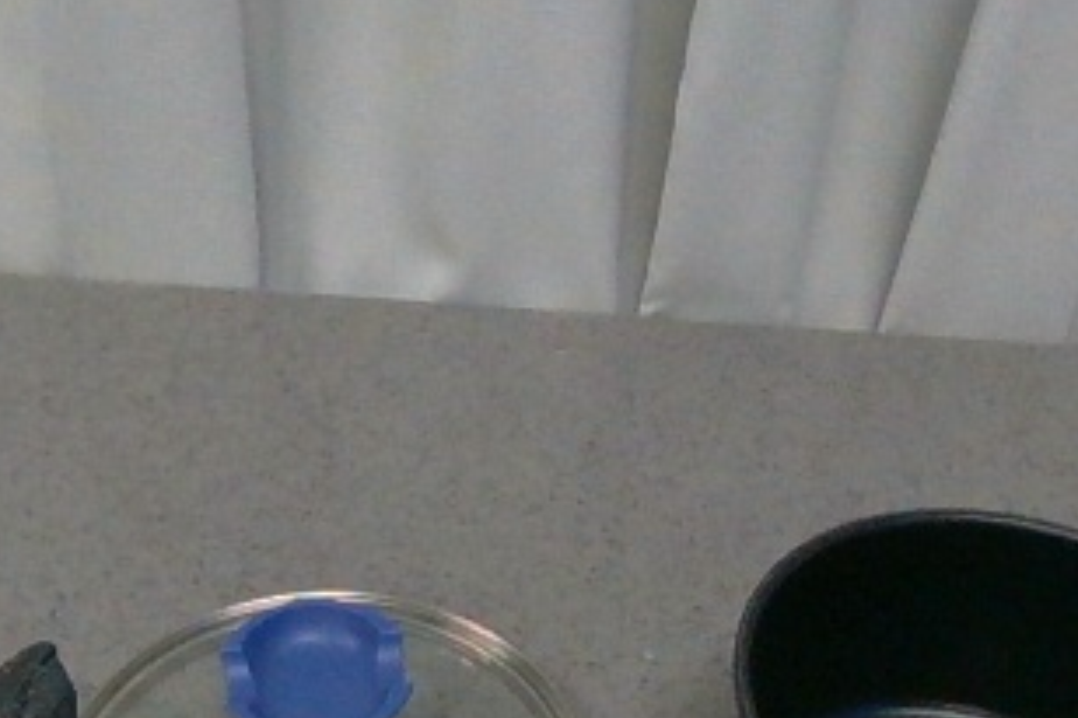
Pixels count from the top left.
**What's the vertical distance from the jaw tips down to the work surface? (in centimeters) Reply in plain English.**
I'd estimate 27.4 cm.

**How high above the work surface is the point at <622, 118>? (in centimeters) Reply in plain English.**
It's 10.8 cm up.

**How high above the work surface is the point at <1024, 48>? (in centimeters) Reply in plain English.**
It's 15.9 cm up.

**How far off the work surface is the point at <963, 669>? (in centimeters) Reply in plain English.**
Its height is 2.9 cm.

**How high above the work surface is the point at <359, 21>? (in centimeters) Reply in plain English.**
It's 14.3 cm up.

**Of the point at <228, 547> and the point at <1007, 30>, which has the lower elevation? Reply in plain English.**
It's the point at <228, 547>.

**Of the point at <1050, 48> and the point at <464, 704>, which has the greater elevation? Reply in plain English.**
It's the point at <1050, 48>.

